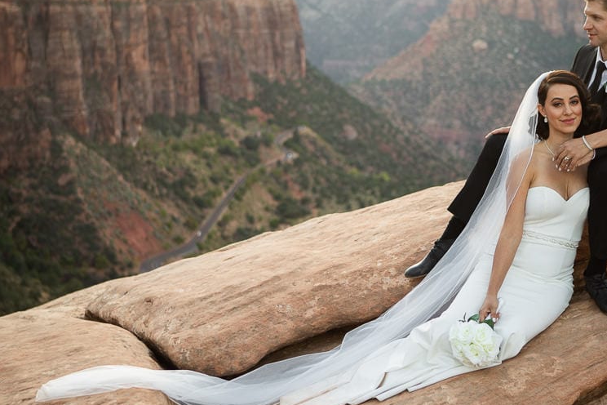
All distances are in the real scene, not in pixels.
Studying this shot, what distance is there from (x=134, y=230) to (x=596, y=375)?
138ft

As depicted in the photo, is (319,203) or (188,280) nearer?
(188,280)

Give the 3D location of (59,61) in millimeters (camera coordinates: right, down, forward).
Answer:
(-16315, -9422, 52613)

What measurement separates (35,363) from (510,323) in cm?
510

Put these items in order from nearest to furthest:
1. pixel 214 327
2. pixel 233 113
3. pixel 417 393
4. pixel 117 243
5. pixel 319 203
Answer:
1. pixel 417 393
2. pixel 214 327
3. pixel 117 243
4. pixel 319 203
5. pixel 233 113

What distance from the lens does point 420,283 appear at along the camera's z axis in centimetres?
851

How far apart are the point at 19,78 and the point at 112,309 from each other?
43.1 meters

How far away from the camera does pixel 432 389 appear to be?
7.51m

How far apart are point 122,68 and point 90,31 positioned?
5161 mm

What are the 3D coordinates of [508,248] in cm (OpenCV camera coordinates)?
(202, 46, 763)

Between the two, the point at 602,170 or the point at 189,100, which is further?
the point at 189,100

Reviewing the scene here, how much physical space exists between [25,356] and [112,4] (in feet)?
178

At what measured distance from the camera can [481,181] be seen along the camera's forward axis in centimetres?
860

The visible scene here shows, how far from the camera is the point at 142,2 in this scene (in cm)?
6183

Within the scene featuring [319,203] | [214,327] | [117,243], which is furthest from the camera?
[319,203]

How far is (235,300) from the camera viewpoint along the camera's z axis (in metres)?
9.20

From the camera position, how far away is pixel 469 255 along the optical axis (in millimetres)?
8268

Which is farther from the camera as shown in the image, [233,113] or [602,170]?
[233,113]

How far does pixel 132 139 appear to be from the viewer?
57984 mm

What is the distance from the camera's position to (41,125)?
49.1 m

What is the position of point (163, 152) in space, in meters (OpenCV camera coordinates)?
(-10.51, -3.79, 59.11)

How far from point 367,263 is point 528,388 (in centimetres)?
268

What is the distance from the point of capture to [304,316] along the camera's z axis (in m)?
8.91
